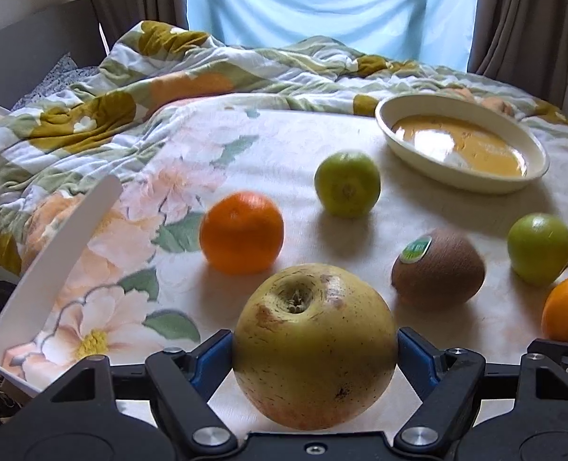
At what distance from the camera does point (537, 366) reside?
0.074 meters

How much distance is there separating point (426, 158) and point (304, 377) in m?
0.232

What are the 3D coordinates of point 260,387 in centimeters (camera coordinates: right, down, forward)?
(-0.9, 5.6, 11.7)

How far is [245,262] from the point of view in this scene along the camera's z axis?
21.9 centimetres

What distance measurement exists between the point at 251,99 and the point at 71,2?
113.7 cm

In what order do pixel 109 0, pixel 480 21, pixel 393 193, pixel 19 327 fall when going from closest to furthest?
pixel 19 327
pixel 393 193
pixel 480 21
pixel 109 0

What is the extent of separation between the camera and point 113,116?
2.817 ft

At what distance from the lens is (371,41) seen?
1369mm

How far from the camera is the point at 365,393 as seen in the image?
0.375ft

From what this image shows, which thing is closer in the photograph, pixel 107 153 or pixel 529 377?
pixel 529 377

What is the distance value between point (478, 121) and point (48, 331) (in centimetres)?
49.5

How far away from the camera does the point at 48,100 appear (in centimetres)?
82.8

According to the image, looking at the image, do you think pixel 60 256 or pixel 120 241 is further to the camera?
pixel 120 241

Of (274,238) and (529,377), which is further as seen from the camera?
(274,238)

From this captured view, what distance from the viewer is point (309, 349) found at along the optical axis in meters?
0.112

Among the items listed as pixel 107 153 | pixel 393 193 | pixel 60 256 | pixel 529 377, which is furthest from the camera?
pixel 107 153

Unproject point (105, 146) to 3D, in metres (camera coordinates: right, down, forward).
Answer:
(-0.457, -0.219, 0.799)

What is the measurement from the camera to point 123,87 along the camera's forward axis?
3.101 feet

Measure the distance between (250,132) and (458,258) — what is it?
0.899 ft

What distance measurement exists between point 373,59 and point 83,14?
127.3cm

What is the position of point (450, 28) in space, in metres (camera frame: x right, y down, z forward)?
(0.709, -0.921, 1.251)

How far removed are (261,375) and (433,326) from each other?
0.128m

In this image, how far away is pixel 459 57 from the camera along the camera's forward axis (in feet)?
4.371
